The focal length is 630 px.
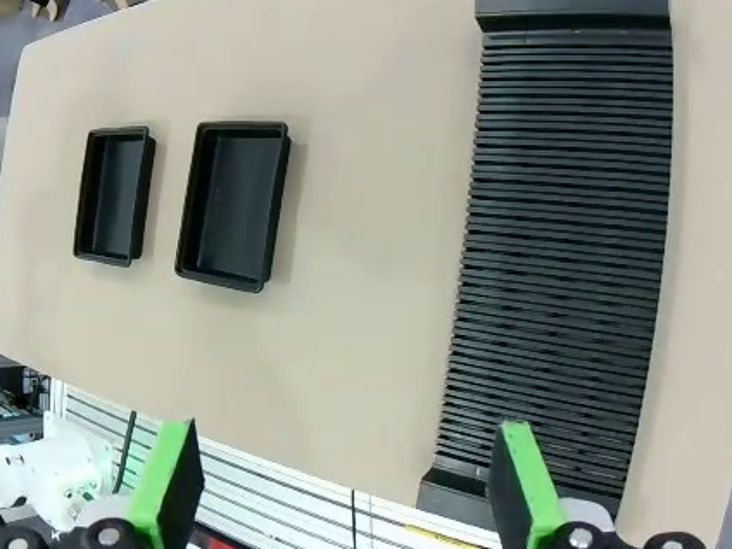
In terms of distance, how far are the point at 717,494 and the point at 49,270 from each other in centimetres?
97.3

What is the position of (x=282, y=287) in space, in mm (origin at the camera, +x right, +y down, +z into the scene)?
(-93, 14, 683)

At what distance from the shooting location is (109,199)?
0.847m

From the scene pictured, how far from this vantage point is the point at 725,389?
17.74 inches

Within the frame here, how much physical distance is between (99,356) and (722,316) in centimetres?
79.7

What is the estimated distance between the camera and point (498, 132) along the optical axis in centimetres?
54.0

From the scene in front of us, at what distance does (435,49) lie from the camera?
596 mm

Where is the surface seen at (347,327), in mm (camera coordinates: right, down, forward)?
(-19, 55, 639)

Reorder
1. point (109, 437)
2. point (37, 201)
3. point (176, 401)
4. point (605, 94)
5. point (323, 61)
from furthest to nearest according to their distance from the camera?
point (109, 437) → point (37, 201) → point (176, 401) → point (323, 61) → point (605, 94)

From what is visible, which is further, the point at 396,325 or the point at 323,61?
the point at 323,61

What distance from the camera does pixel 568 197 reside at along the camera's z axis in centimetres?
50.6

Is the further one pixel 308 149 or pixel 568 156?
pixel 308 149

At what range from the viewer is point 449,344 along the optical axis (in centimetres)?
58.0

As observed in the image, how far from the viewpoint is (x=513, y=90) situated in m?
0.533

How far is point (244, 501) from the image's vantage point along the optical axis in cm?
88.4

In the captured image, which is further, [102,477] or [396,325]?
[102,477]

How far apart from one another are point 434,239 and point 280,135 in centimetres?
21.6

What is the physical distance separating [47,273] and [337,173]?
576 mm

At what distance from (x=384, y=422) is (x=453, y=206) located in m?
0.226

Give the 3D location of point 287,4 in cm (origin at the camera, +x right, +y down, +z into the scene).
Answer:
(-9.2, -32.6, 69.4)

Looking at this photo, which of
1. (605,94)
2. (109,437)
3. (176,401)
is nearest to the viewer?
(605,94)

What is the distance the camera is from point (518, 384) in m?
0.523

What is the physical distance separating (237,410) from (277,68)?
408 mm
